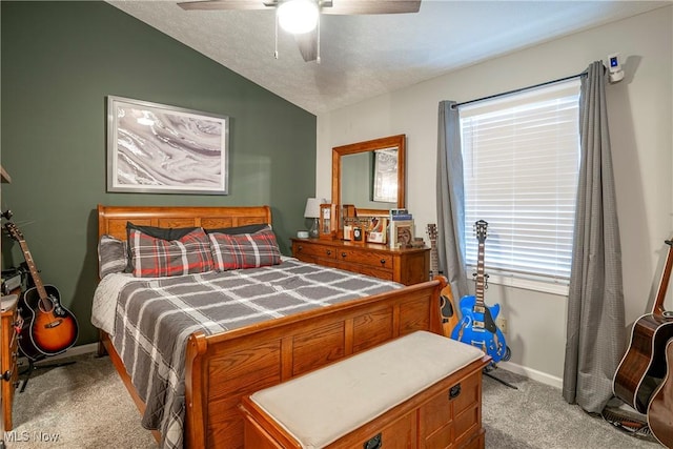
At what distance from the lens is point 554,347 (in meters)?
2.67

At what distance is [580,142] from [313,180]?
115 inches

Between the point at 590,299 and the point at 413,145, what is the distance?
1.93 m

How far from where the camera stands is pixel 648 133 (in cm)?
226

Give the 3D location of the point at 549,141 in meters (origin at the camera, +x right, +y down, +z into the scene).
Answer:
(1.54, -0.60, 2.69)

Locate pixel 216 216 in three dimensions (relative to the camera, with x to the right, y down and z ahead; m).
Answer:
(-1.20, -0.08, 3.72)

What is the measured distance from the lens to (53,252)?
3023mm

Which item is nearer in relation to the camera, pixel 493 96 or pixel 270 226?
pixel 493 96

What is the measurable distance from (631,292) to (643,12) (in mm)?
1719

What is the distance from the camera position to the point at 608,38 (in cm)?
240

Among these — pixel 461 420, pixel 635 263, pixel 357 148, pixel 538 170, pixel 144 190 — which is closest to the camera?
pixel 461 420

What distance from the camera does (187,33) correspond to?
134 inches

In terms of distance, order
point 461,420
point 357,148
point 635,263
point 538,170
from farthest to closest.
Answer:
point 357,148 → point 538,170 → point 635,263 → point 461,420

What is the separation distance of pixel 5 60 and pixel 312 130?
9.34 feet

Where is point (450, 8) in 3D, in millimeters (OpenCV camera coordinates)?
(752, -1421, 2457)

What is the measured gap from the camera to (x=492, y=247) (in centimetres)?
304

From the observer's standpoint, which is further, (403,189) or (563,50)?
(403,189)

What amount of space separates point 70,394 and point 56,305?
0.69m

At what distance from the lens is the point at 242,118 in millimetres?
3994

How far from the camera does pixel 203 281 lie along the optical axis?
2.68 m

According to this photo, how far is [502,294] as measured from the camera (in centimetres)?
297

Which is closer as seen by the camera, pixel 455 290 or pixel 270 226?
pixel 455 290

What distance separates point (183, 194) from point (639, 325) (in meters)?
3.66
